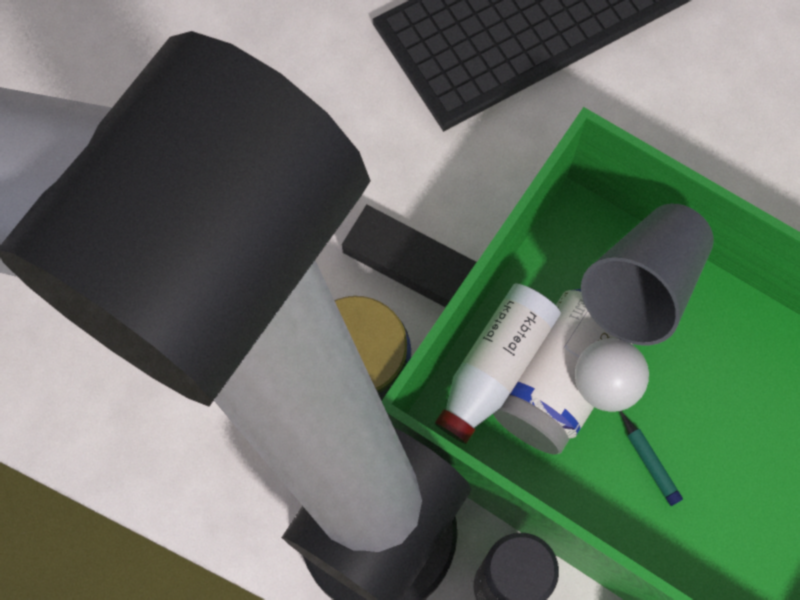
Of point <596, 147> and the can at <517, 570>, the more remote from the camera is point <596, 147>.
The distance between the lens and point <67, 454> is 1.017 m.
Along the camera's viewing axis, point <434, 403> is 1.030 m out.
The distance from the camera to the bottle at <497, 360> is 0.948 m.
